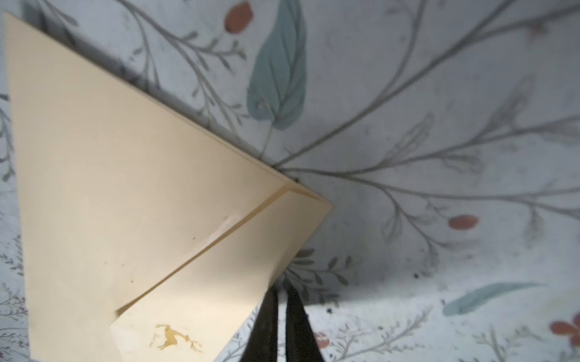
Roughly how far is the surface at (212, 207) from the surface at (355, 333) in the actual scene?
The distance is about 8.3 centimeters.
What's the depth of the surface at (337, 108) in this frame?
Its depth is about 6.1 centimeters.
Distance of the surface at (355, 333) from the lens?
Somewhere near 9.9 centimeters.
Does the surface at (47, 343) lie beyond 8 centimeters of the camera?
yes
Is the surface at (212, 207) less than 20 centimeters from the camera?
yes
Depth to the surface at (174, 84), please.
Close to 6.4 centimeters.
